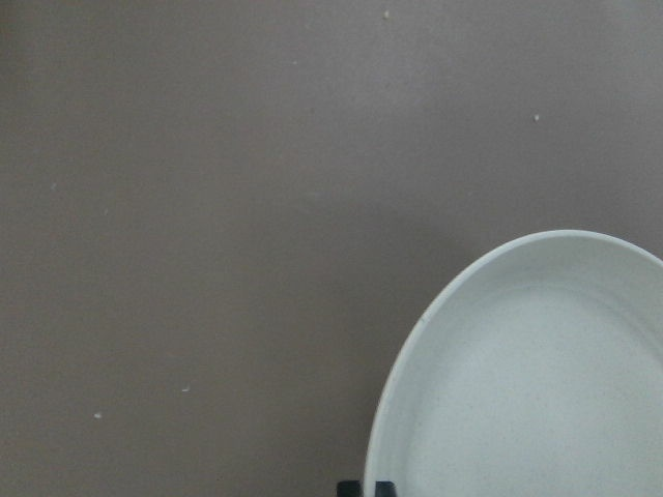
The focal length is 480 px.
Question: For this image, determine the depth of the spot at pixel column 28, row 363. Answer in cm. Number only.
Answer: 20.6

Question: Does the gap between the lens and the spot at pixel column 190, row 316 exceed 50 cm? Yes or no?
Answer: No.

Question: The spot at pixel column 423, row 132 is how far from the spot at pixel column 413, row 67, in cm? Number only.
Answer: 4.1

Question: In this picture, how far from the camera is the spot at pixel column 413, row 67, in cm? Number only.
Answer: 29.5

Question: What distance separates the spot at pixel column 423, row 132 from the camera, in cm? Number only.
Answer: 28.9

